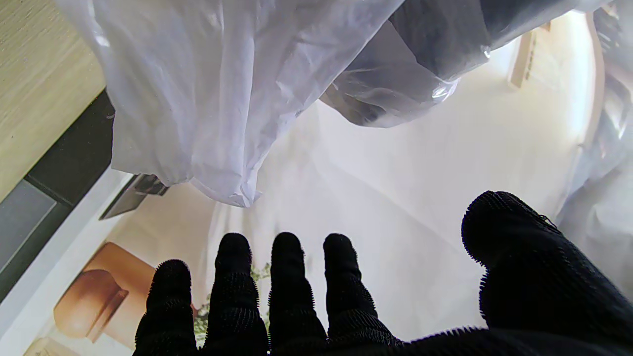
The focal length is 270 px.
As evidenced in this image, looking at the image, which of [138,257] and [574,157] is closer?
[138,257]

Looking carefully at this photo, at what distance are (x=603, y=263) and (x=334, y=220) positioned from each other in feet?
1.949

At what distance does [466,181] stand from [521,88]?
22.3 centimetres

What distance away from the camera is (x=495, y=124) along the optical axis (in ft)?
1.539

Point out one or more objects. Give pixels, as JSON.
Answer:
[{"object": "bag", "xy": [208, 94]}]

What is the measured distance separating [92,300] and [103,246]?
5.9 centimetres

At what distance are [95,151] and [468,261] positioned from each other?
546 mm

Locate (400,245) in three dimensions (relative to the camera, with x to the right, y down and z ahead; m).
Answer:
(0.135, 0.098, 0.396)

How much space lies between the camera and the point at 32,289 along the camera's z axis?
0.292 m

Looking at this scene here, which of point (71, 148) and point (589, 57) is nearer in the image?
point (71, 148)

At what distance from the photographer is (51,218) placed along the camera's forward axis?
31.0 cm

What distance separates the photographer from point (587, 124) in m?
0.500

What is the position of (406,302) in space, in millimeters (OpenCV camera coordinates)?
(139, 175, 383)

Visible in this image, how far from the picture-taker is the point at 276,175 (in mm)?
381

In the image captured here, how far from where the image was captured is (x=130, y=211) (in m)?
0.325

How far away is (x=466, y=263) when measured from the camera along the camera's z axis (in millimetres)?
417

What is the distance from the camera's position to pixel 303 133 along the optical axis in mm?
406

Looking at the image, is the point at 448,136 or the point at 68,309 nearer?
the point at 68,309
